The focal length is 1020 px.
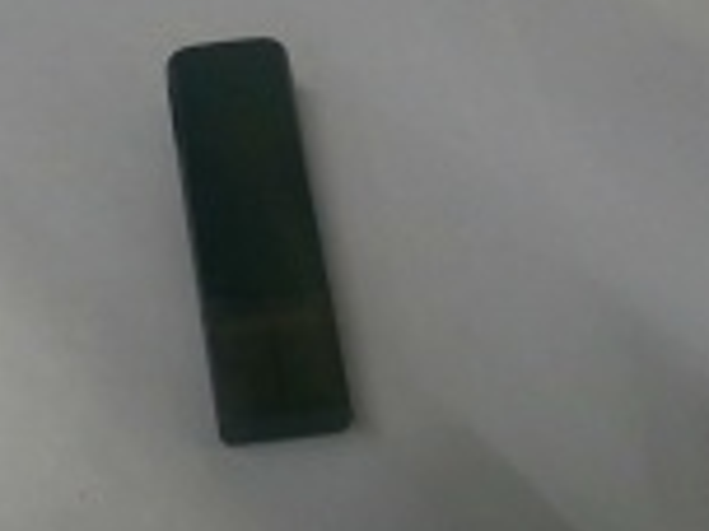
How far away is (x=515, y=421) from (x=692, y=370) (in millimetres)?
24

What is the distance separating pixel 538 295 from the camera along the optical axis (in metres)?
0.137

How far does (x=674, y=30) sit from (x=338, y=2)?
0.053 meters

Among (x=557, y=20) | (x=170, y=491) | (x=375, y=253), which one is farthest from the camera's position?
(x=557, y=20)

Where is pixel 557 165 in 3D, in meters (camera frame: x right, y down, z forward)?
(0.029, -0.014, 0.151)

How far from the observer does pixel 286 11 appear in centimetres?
16.8

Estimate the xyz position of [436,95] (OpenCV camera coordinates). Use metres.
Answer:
(0.012, -0.026, 0.158)

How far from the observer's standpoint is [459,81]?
160 millimetres

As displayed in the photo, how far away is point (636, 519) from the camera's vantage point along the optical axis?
0.119 metres

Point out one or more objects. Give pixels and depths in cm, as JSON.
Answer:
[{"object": "stick", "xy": [254, 235], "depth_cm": 12.8}]

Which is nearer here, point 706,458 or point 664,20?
point 706,458

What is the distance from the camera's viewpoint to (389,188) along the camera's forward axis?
0.147m

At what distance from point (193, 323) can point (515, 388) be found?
42 millimetres

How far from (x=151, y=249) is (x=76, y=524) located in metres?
0.041

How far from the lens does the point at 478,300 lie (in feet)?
0.447

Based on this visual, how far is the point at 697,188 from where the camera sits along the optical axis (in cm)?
15.0

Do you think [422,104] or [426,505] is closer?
[426,505]

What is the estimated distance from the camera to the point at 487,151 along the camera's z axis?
0.152 m
